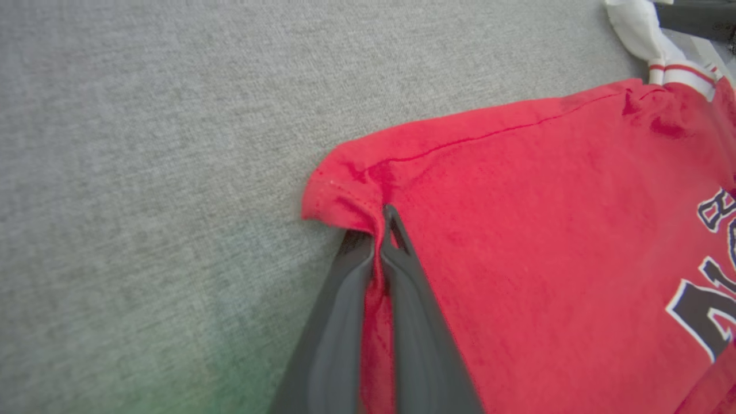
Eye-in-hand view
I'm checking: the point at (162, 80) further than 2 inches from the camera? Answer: yep
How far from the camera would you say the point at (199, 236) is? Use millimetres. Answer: around 77 millimetres
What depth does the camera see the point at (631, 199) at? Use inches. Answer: around 5.6 inches
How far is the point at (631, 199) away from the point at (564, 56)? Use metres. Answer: around 0.095 metres
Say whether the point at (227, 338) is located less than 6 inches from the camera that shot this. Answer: yep
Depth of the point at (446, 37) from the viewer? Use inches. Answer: around 5.4 inches
